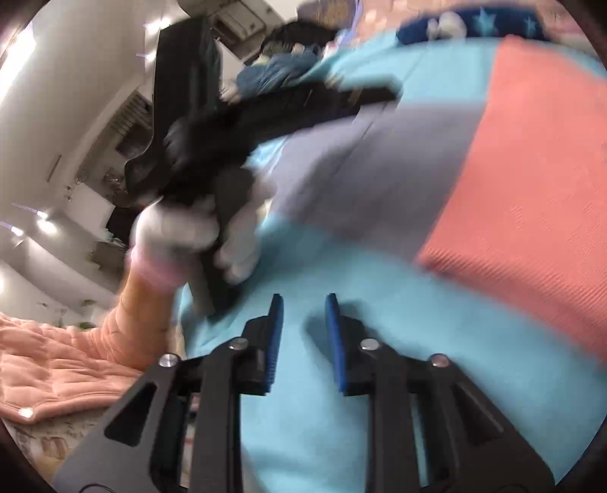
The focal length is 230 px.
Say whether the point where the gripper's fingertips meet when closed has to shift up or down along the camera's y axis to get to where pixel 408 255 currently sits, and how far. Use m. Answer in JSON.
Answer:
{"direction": "up", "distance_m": 0.029}

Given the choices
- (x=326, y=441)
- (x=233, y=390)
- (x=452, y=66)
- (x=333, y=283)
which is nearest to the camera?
(x=233, y=390)

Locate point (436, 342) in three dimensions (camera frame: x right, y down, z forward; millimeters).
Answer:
(56, 44, 82)

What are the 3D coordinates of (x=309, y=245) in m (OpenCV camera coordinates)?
(0.003, 0.003, 0.160)

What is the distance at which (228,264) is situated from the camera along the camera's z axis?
5.92 inches

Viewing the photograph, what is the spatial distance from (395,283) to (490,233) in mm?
53

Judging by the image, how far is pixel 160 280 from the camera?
0.151 metres

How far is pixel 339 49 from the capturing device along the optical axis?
26.76 inches

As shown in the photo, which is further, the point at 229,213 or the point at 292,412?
the point at 229,213

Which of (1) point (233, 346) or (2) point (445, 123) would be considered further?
(2) point (445, 123)

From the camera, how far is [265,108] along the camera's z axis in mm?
82

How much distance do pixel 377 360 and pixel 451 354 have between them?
0.038 metres

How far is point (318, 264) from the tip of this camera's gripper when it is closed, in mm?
28

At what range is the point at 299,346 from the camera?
0.402ft

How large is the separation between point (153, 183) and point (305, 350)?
0.386 ft

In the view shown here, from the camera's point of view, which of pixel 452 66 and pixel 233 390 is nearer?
pixel 233 390

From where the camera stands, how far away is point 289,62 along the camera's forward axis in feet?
2.523

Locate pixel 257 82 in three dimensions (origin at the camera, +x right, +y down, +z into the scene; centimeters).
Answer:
(-21.2, -71.9, 87.1)

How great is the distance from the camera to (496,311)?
7.1 centimetres

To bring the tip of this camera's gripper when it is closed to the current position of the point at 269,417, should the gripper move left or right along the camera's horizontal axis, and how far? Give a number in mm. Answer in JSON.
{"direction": "left", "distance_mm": 22}

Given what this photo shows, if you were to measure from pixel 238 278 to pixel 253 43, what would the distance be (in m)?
4.022

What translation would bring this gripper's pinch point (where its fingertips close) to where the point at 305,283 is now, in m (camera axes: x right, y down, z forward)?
(0.000, -0.010, 0.015)

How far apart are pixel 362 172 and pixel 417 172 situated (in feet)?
0.145

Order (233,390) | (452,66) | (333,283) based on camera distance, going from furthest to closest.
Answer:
(452,66), (333,283), (233,390)

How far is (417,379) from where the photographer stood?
62mm

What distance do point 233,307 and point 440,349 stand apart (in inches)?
5.85

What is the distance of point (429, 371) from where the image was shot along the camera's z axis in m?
0.062
